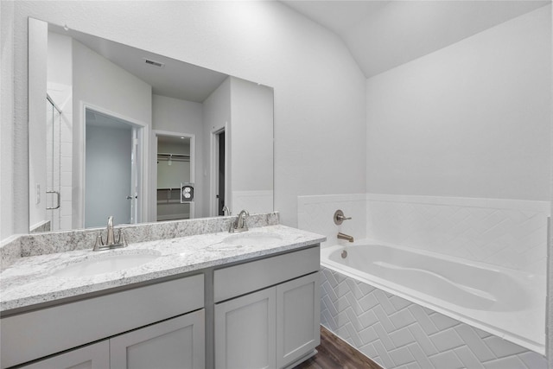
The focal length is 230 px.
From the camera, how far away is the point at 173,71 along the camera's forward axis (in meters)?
1.55

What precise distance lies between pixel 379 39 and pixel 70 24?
244 centimetres

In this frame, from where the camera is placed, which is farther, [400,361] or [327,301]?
[327,301]

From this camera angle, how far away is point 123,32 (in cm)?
136

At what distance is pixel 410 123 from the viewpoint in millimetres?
2354

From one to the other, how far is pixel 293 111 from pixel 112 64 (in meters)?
1.34

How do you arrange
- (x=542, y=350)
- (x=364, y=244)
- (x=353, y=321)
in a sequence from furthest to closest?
(x=364, y=244) → (x=353, y=321) → (x=542, y=350)

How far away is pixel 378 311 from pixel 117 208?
1760mm

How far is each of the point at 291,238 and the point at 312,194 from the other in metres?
0.83

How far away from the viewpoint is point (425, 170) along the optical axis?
2252 mm

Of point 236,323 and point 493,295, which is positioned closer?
point 236,323

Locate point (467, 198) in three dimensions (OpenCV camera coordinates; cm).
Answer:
(161, 12, 197)

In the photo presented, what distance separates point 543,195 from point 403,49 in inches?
65.1

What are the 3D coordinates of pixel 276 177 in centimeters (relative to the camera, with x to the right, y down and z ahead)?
(0, -6, 201)

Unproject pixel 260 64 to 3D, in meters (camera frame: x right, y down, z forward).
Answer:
(-0.13, -0.98, 1.92)

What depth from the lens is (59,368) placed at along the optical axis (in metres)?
0.78

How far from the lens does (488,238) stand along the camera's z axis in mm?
1852

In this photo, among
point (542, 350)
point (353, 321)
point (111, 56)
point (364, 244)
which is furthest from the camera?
point (364, 244)

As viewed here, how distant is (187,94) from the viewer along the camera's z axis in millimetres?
1621

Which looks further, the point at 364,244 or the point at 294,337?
the point at 364,244

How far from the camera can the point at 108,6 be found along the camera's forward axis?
131 centimetres

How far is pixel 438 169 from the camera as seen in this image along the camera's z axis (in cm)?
216

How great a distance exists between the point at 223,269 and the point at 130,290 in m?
0.39
